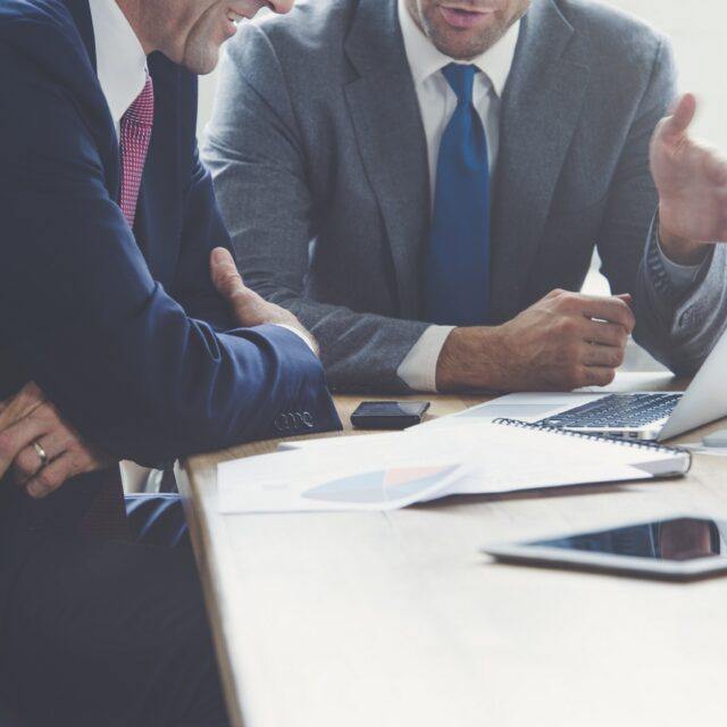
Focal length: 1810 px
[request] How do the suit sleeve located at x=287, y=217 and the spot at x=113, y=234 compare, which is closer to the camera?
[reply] The nearer one is the spot at x=113, y=234.
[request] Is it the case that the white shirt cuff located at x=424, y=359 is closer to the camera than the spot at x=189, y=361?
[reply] No.
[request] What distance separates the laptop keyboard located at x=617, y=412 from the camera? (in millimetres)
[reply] Somewhere near 1789 millimetres.
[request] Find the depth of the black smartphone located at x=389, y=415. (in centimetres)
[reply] It's 178.2 centimetres away.
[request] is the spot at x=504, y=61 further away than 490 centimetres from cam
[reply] No.
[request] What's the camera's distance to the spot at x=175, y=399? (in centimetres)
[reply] The spot at x=175, y=399 sits about 162.7 centimetres away.
